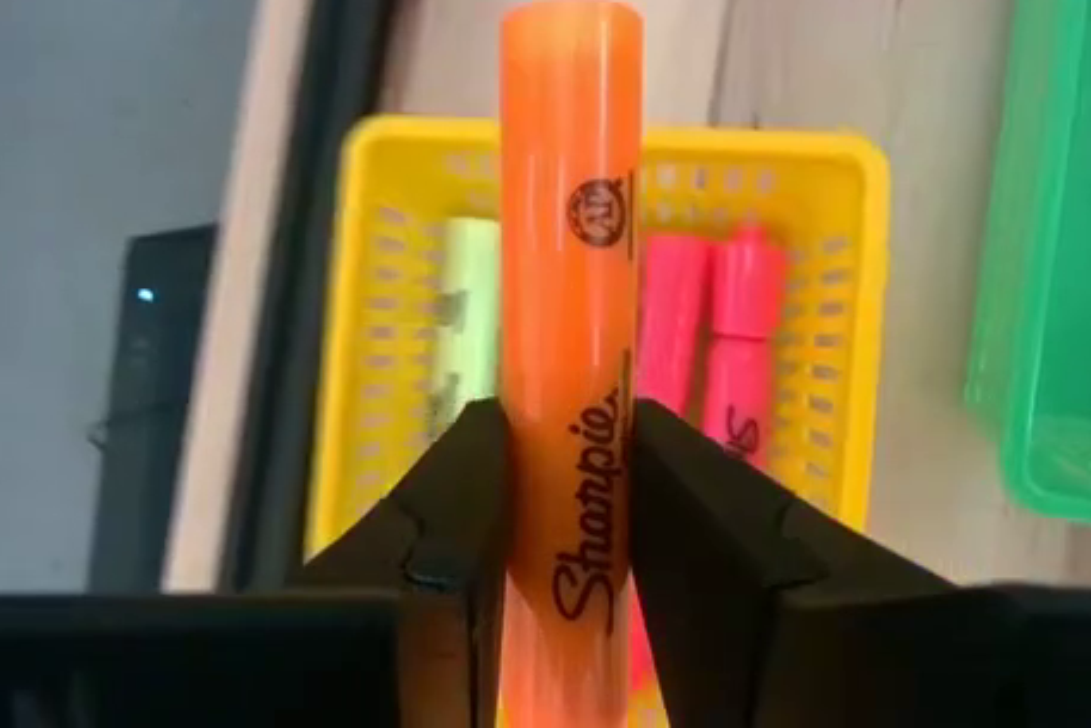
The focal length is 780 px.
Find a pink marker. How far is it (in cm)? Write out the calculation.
Location: (746, 258)
Edge pixels: (710, 344), (772, 348)
Size in pixels = sqrt((772 - 710)**2 + (348 - 344)**2) = 62 px
Physical size ~ 1.4 cm
Depth = focal length * physical size / size in pixels = 780 * 1.4 / 62 = 17.6 cm
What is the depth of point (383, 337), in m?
0.18
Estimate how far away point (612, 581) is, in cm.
8.7
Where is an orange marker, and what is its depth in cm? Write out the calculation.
Location: (571, 51)
Edge pixels: (502, 363), (631, 363)
Size in pixels = 631 - 502 = 129 px
Physical size ~ 1.5 cm
Depth = focal length * physical size / size in pixels = 780 * 1.5 / 129 = 9.1 cm
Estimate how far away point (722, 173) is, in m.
0.17
